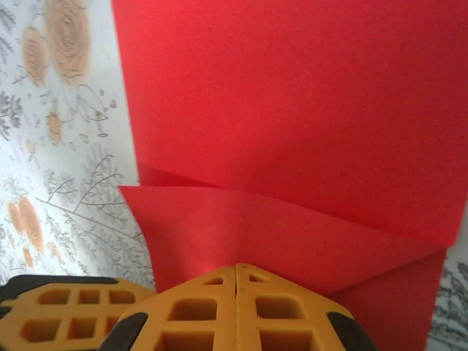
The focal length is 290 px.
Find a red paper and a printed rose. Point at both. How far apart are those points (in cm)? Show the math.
Red paper: pixel (325, 106), depth ≈ 6.4 cm
Printed rose: pixel (34, 58), depth ≈ 15.4 cm
Offset in the image plane ≈ 13.7 cm
Depth offset = 15.4 − 6.4 = 9.0 cm
Distance = √(offset in the image plane² + depth offset²) = √(13.7² + 9.0²) = 16.4 cm
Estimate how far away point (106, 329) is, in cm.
9.5
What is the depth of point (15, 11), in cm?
15.4
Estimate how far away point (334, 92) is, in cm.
6.3
